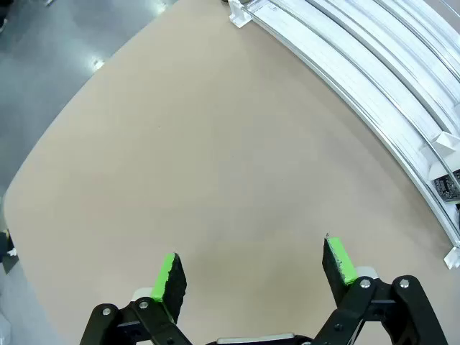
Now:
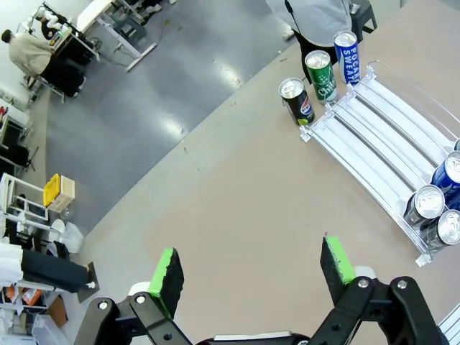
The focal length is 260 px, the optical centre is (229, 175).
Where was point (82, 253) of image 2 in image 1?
[2, 216]
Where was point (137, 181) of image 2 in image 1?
[48, 125]
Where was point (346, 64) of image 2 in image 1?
out of view
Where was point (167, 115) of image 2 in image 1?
[83, 46]
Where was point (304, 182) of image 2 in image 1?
[235, 99]
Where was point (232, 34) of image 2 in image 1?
out of view
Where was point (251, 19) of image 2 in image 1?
out of view
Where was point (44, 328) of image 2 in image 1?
out of view
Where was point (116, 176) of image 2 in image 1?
[28, 122]
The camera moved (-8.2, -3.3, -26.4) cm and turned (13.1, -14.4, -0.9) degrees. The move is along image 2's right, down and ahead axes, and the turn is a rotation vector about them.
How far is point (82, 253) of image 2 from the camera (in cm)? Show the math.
Same point in image 1: (2, 216)
Lens distortion: too large to triangulate
Depth by eye ≈ 211.5 cm
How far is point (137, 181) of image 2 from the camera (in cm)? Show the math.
Same point in image 1: (48, 125)
Lens distortion: too large to triangulate
Depth by eye ≈ 205.6 cm
